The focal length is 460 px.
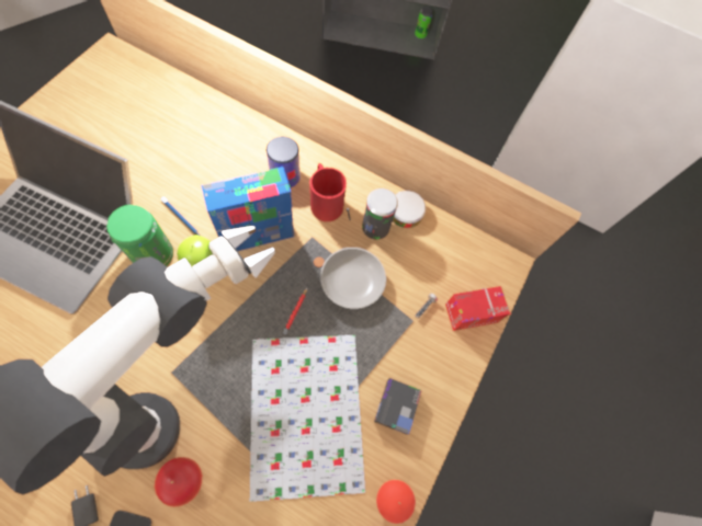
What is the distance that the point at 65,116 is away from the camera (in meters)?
1.122

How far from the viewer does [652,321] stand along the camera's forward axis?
1934mm

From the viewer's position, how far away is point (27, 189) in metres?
1.023

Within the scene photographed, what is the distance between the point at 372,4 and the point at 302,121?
5.485 ft

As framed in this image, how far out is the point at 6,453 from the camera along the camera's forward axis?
1.530 feet

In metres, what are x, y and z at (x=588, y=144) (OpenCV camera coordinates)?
(0.911, -0.456, 1.748)

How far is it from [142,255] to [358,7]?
7.026ft

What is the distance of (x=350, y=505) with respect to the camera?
834 millimetres

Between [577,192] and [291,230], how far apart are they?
1.488 m

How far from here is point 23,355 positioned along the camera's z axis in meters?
0.893

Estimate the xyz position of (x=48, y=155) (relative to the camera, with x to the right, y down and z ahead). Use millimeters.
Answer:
(-624, -223, 941)

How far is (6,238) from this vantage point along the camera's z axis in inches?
38.32

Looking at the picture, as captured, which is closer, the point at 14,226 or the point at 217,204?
the point at 217,204

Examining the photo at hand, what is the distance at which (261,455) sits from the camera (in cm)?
85.3

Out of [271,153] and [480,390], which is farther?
[480,390]

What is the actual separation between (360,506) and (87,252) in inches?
29.90

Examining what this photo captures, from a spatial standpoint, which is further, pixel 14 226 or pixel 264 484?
pixel 14 226
